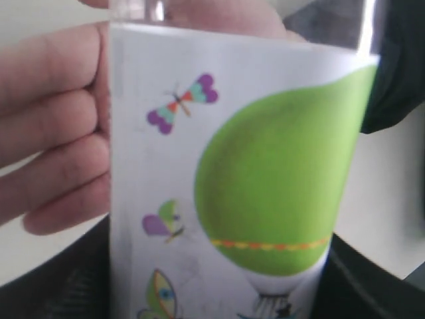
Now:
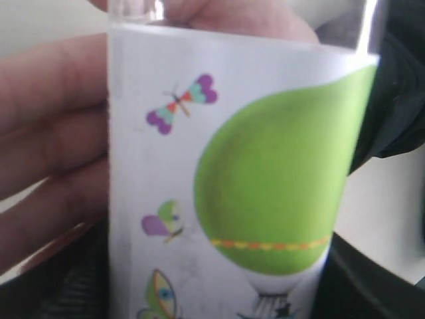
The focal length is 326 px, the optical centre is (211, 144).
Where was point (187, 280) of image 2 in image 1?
moved
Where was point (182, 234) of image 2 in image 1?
moved
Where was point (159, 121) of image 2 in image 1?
moved
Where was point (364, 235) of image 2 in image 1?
[361, 215]
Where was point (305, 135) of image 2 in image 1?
moved
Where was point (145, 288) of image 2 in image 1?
moved
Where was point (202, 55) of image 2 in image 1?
moved
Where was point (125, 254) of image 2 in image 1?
moved
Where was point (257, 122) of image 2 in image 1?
moved
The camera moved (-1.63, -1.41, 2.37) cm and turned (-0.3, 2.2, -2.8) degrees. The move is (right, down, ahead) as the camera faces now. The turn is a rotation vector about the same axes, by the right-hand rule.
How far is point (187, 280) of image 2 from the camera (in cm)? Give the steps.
In image 1: it moved, so can't triangulate
Depth ~ 8.1 cm
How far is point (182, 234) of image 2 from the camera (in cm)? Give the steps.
In image 1: it moved, so can't triangulate
Depth ~ 7.8 cm
